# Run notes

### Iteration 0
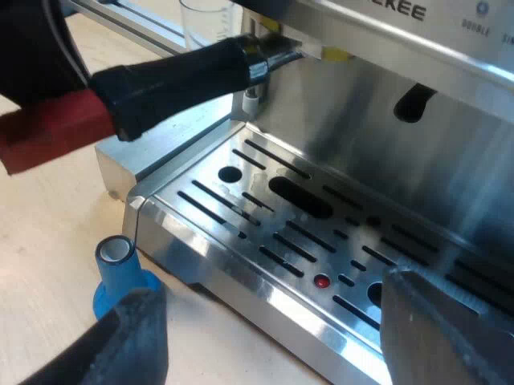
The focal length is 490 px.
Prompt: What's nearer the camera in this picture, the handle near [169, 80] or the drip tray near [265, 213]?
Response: The handle

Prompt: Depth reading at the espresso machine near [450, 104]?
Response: 30.2 cm

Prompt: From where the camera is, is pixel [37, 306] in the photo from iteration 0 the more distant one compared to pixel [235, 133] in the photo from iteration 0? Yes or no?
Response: No

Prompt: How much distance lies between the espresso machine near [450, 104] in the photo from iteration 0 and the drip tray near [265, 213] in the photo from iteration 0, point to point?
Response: 14.4 cm


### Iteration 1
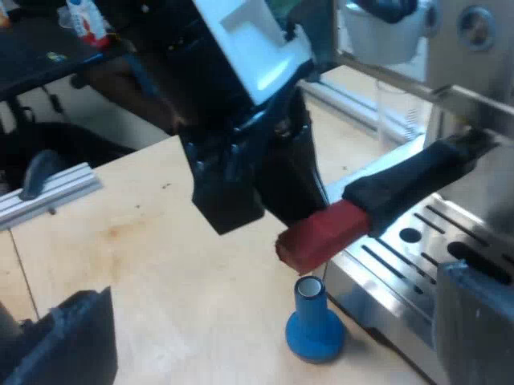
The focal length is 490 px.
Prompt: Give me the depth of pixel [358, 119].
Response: 66.8 cm

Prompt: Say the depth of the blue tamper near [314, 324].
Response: 39.8 cm

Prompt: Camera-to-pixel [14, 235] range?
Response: 58.5 cm


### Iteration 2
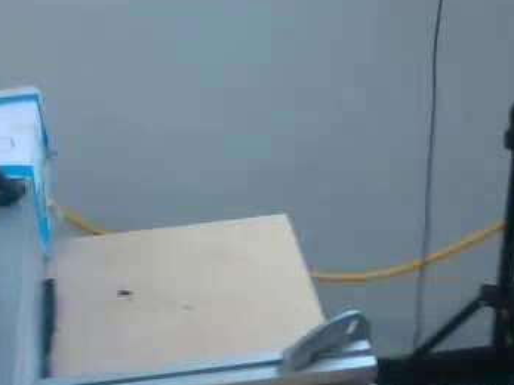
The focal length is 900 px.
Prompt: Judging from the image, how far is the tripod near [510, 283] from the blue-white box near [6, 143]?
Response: 76.1 cm

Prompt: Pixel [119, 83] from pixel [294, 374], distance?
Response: 68.3 cm


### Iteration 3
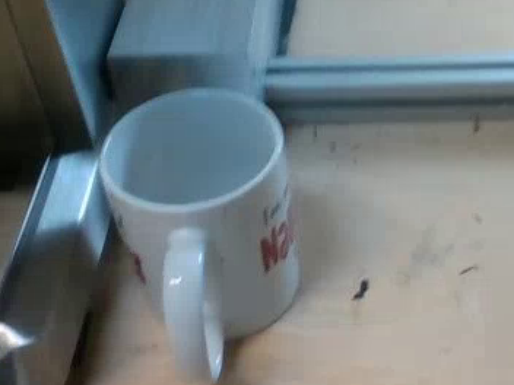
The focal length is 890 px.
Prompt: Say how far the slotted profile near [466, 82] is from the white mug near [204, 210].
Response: 22.0 cm

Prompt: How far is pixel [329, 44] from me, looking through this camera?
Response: 60.4 cm

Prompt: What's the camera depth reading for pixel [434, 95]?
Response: 52.5 cm

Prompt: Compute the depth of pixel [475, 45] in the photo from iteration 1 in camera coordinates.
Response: 23.5 cm

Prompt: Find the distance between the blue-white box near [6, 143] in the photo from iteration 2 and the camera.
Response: 81.0 cm

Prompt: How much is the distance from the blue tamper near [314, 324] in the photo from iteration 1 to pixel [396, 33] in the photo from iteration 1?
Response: 24.8 cm

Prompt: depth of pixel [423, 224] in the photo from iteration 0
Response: 36.2 cm

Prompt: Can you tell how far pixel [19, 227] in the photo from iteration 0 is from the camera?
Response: 41.2 cm

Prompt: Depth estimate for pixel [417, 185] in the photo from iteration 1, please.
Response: 27.0 cm

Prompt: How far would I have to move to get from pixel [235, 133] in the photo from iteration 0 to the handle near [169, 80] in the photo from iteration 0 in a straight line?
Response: 19.2 cm

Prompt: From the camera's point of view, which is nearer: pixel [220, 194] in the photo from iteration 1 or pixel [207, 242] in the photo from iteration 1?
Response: Pixel [220, 194] in the photo from iteration 1

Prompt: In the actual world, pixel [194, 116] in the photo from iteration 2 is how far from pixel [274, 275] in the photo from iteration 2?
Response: 51.8 cm

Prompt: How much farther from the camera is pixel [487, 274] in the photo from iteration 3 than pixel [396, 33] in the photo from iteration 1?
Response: 21.7 cm

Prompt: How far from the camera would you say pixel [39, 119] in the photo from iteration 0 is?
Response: 20.7 cm

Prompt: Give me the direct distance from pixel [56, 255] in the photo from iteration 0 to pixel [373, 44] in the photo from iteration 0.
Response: 31.2 cm

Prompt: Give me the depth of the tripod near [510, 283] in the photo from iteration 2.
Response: 128.0 cm

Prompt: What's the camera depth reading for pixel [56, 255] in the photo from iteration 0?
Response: 39.5 cm

